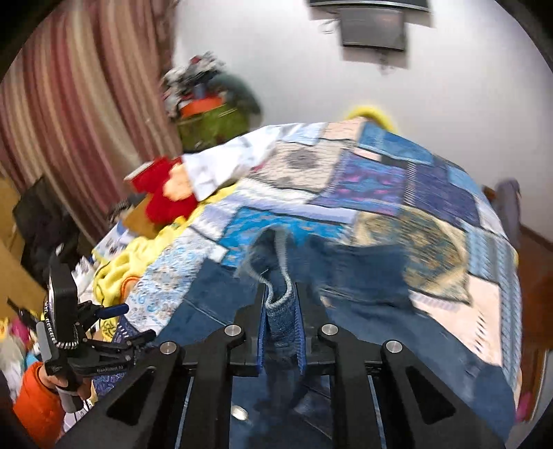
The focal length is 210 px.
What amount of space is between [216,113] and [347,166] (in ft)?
4.070

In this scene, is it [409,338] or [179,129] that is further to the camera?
[179,129]

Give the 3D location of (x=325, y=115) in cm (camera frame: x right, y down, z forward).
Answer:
(32.8, -83.4, 132.4)

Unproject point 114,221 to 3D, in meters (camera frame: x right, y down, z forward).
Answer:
(-0.988, -0.070, 0.997)

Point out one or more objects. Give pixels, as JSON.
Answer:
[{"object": "dark wall-mounted screen", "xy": [373, 27]}, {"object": "plain white wall", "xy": [449, 86]}]

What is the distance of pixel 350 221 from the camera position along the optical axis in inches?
14.58

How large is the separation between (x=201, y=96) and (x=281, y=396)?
5.434 ft

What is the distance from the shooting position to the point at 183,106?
1281mm

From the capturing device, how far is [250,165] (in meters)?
0.683

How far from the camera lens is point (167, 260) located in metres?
0.390

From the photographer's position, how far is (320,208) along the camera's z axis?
0.425 metres

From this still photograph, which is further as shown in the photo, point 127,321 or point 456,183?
point 456,183

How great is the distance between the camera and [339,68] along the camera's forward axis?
1.020m

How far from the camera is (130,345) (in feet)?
0.582

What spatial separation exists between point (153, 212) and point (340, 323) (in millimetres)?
579

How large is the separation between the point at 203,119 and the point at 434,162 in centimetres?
143.3

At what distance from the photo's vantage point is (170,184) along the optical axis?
592 mm

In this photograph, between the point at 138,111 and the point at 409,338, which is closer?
the point at 409,338
